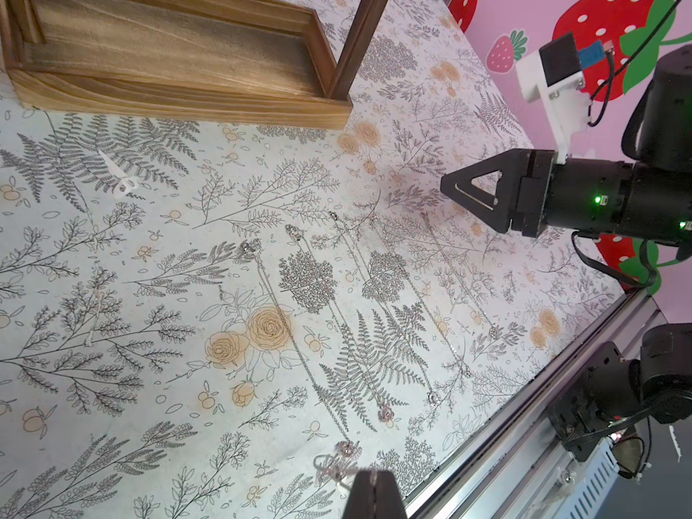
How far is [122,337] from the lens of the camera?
0.899 feet

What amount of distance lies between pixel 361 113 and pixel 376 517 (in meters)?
0.467

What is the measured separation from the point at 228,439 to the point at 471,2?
0.883m

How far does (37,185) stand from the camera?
0.302m

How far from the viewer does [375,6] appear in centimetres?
33.5

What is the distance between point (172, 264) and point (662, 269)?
76.8 cm

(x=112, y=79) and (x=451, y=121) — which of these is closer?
(x=112, y=79)

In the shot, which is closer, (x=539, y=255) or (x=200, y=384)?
(x=200, y=384)

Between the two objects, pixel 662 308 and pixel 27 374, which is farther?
pixel 662 308

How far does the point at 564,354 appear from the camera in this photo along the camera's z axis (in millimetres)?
429

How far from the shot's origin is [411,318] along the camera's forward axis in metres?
0.365

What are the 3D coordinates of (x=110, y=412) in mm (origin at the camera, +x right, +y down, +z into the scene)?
(-161, 100, 252)

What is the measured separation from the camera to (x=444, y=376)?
13.77 inches

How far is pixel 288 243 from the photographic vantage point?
1.154 ft

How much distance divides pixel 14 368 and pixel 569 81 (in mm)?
444

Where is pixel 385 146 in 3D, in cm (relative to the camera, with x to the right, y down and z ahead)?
(5.5, -13.8, 46.3)

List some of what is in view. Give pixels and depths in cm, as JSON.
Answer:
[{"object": "stand", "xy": [168, 67], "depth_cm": 39.3}]

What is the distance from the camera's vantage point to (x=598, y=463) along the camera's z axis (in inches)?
14.62
